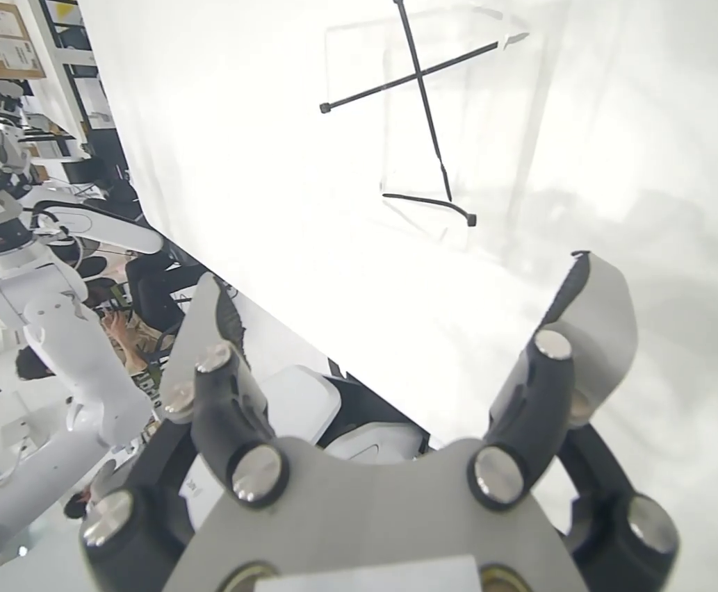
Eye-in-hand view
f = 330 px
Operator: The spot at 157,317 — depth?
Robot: 216.5 cm
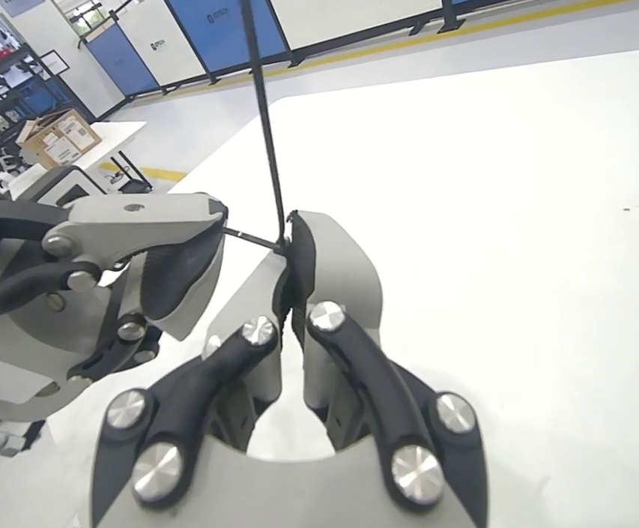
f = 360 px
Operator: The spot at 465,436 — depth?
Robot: 7.0 cm
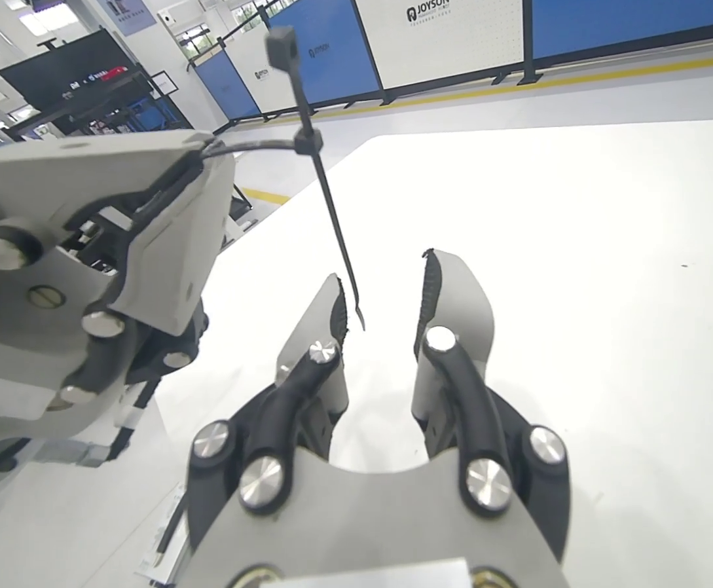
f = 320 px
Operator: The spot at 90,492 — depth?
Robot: 117.4 cm
